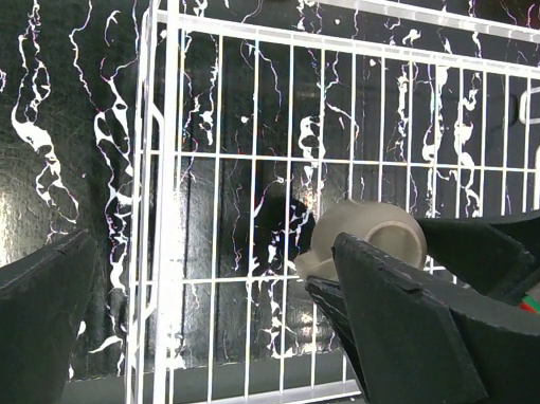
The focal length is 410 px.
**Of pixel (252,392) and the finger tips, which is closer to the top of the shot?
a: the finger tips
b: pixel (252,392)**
a

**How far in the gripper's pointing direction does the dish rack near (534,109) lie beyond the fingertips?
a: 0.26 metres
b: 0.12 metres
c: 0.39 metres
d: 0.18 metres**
a

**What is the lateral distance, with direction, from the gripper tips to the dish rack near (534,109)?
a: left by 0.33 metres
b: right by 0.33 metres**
b

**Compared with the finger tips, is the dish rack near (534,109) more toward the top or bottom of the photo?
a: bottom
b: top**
b

